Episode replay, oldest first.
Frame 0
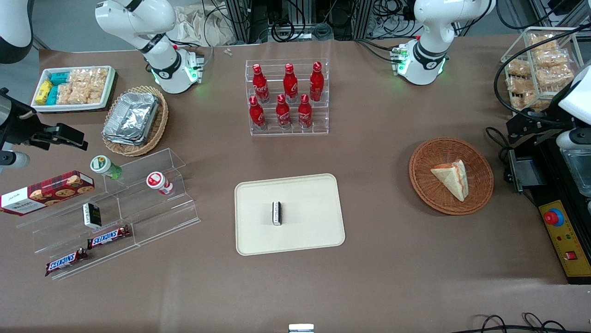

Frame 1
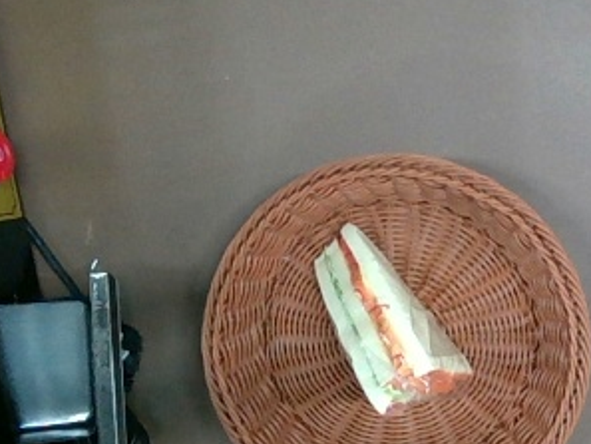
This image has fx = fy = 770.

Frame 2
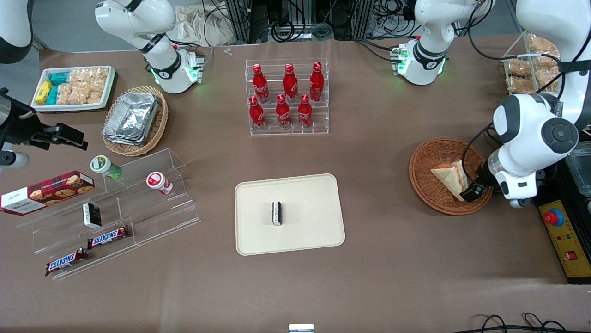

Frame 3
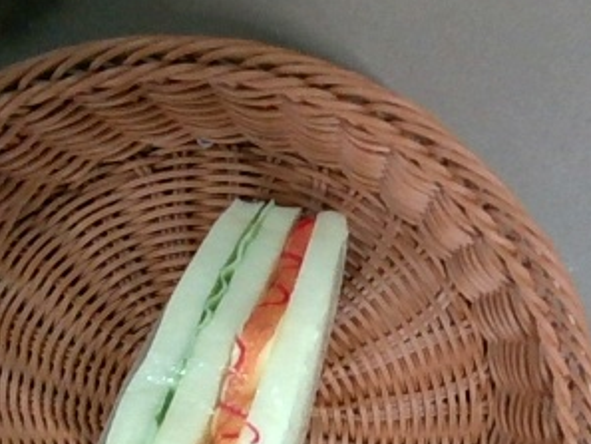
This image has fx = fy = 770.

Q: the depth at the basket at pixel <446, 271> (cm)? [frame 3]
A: Looks like 29 centimeters.
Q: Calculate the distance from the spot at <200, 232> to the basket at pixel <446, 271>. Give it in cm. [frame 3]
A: 10 centimeters or so.
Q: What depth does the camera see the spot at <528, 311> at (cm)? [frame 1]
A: Maybe 58 centimeters.
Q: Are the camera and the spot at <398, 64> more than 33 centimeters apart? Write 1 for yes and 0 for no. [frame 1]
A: 1
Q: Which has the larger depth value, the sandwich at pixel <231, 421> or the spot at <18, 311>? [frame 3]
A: The spot at <18, 311> is the more distant one.
